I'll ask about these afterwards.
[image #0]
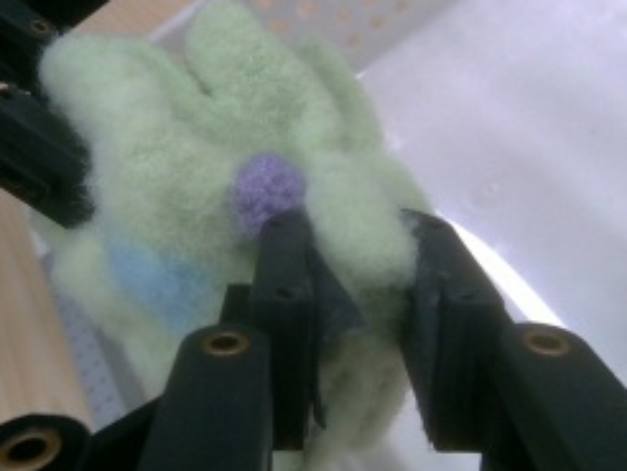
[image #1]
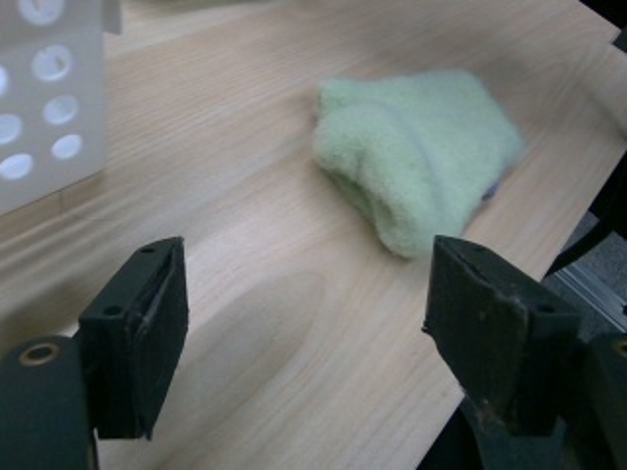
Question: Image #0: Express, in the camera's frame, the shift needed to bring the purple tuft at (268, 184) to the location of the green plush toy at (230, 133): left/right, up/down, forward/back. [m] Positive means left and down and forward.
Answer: [0.008, -0.010, 0.010]

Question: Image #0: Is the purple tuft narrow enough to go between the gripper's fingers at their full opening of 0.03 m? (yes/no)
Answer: Yes

